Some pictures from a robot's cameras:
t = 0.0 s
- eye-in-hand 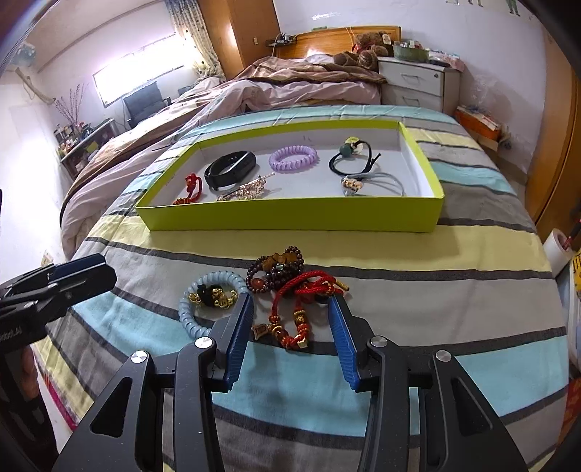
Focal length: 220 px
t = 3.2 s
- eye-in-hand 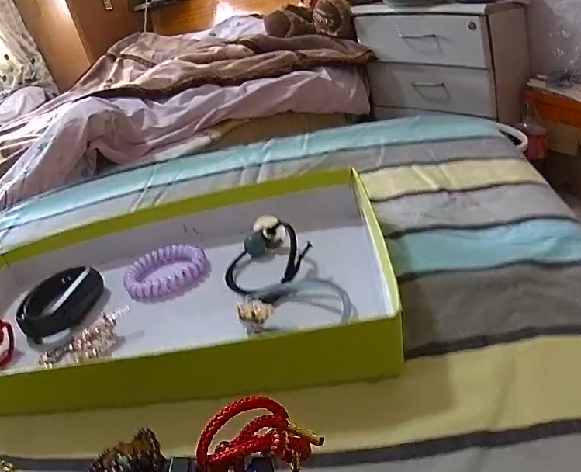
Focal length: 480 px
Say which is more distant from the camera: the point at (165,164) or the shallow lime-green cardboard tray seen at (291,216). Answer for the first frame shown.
point at (165,164)
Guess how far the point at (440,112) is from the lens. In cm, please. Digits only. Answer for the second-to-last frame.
80.0
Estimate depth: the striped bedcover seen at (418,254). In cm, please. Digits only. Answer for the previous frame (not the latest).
13.6
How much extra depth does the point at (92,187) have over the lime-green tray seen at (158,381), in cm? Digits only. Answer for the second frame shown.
29.2
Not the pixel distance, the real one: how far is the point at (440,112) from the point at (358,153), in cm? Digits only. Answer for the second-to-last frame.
107.5
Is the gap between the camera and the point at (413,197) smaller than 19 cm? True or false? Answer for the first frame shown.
True.
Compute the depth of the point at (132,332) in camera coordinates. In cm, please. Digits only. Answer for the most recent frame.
25.0
